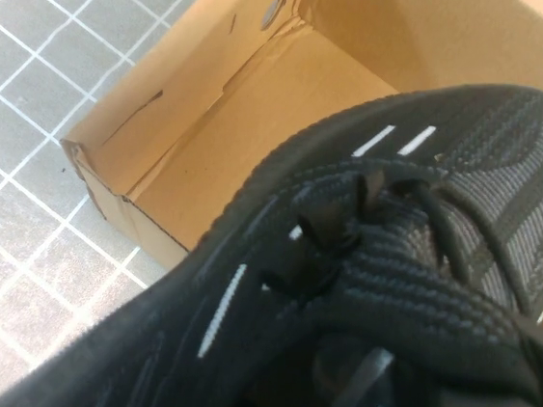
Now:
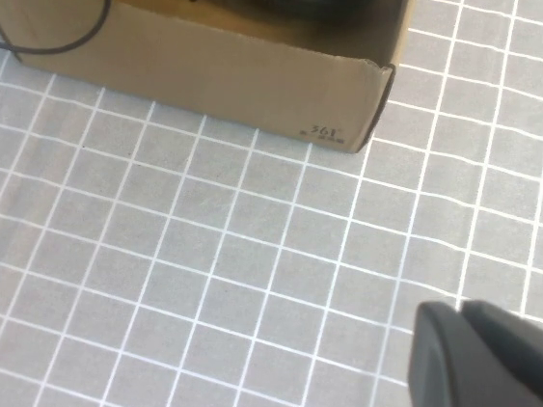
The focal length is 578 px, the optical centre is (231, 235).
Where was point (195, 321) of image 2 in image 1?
out of view
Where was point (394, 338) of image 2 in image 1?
out of view
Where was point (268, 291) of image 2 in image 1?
out of view
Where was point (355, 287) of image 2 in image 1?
out of view
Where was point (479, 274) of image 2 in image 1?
out of view
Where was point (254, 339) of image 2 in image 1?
out of view
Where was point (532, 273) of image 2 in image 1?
out of view
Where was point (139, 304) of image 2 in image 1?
out of view
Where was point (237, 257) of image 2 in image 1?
out of view
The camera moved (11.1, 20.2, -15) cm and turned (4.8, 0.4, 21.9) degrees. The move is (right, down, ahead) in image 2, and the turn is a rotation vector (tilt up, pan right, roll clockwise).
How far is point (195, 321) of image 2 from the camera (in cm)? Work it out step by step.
Same point in image 1: out of view, so can't triangulate
Depth: about 45.7 cm
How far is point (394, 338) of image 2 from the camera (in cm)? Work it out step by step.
Same point in image 1: out of view, so can't triangulate
Depth: about 44.6 cm
